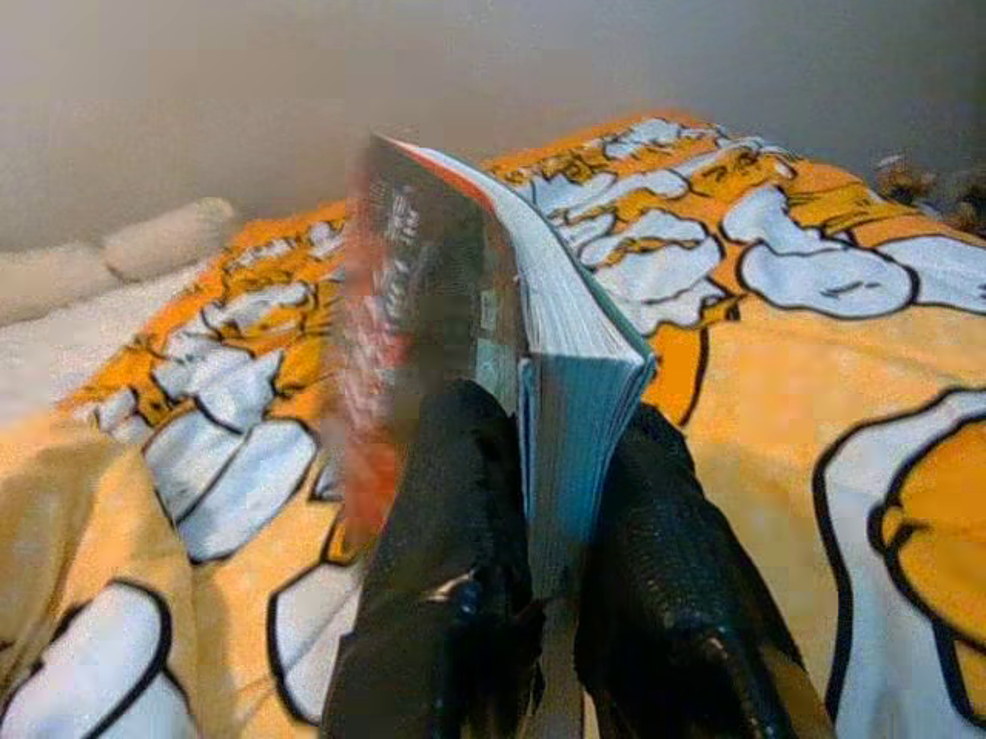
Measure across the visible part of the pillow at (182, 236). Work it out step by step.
True span ≈ 26.7 cm
Endpoints: (107, 263), (235, 218)
Span in pixels = √((235 − 107)² + (263 − 218)²) = 136 px
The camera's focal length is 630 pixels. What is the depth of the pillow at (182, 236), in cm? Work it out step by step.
Depth = focal length × true span ÷ span in pixels = 630 × 26.7 ÷ 136 = 123.7 cm
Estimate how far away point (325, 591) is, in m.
0.34
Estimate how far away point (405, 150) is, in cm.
17.4
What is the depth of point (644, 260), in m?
0.58
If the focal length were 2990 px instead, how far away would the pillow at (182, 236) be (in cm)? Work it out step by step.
Depth = focal length × true span ÷ span in pixels = 2990 × 26.7 ÷ 136 = 587.0 cm
